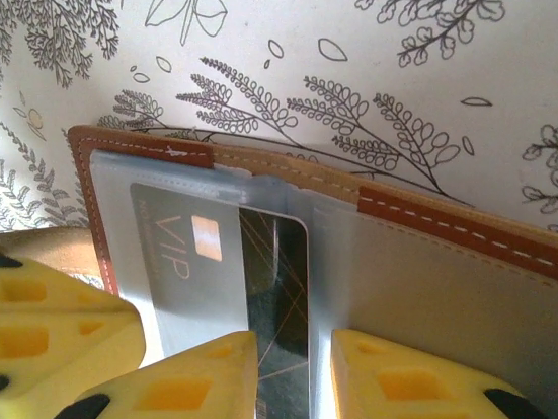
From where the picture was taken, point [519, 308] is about 65 mm away.
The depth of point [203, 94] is 100 mm.
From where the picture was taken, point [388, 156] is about 81 mm away.
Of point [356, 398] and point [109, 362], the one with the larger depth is point [109, 362].
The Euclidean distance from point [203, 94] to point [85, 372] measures 70 mm.
